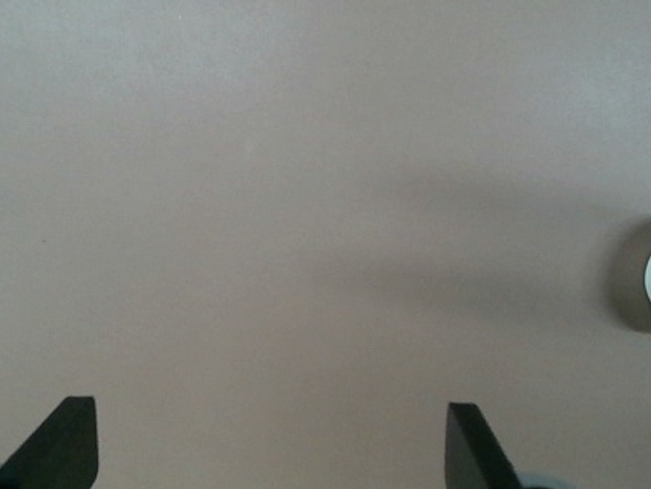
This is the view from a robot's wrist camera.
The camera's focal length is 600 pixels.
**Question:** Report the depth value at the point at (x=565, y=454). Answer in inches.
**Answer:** Roughly 24.8 inches

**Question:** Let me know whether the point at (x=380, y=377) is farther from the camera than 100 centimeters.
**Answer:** No

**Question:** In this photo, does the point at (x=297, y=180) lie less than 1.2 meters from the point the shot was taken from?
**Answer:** Yes

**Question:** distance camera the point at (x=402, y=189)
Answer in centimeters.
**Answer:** Roughly 56.8 centimeters

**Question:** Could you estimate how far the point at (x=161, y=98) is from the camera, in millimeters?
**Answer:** Roughly 547 millimeters

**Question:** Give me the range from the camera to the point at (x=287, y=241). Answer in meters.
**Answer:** Roughly 0.578 meters

